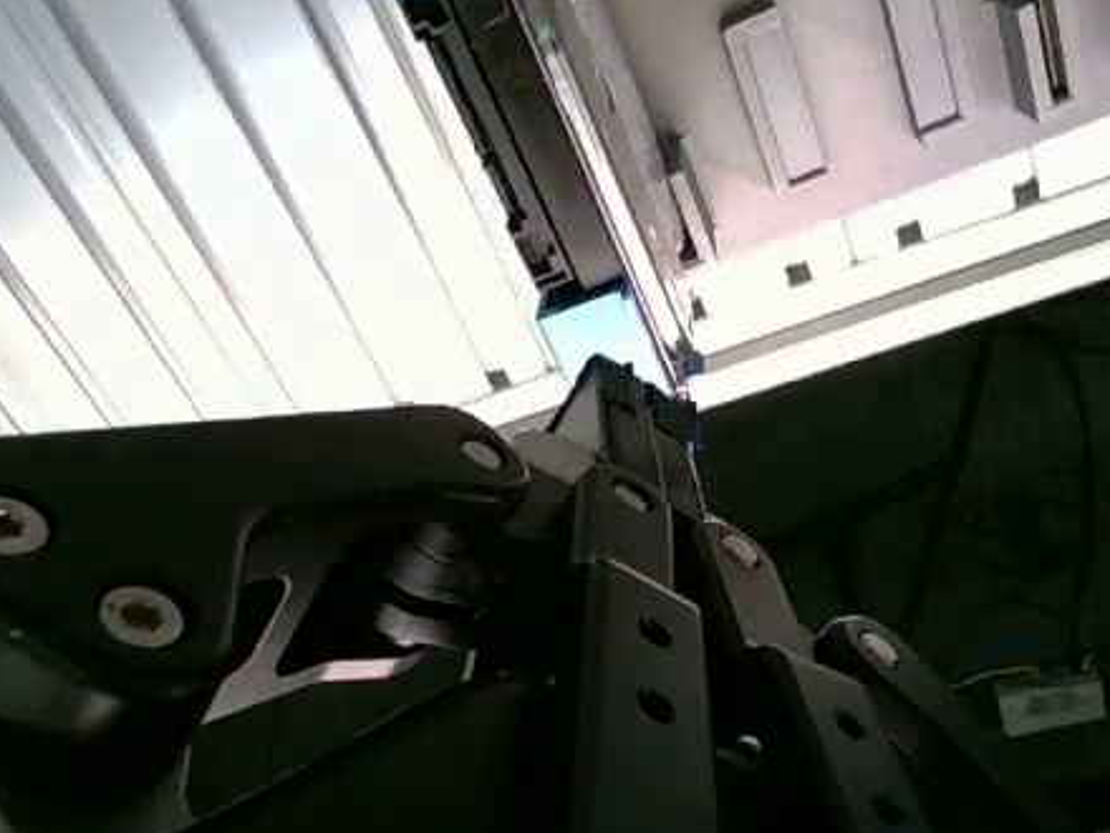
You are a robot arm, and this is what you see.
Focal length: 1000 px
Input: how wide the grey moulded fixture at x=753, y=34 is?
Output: 1.9 cm.
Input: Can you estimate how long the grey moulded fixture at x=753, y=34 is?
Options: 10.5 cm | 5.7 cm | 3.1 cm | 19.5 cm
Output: 5.7 cm
